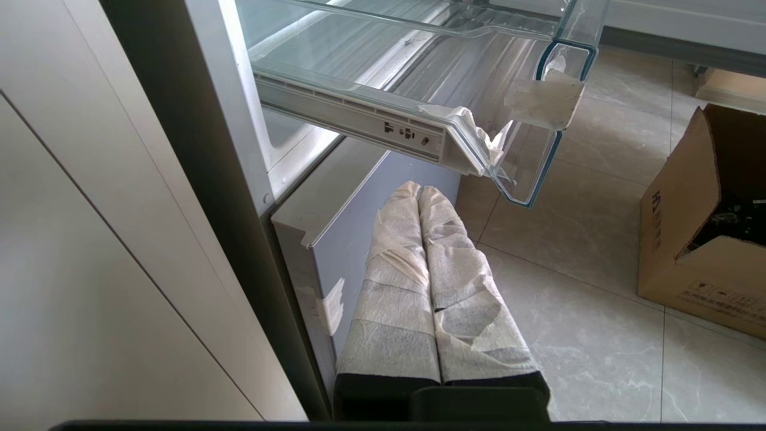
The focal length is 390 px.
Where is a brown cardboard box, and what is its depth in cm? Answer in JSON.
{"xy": [706, 282], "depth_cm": 104.2}
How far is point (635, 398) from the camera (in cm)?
102.7
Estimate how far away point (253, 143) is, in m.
0.308
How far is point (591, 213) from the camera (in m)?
1.429
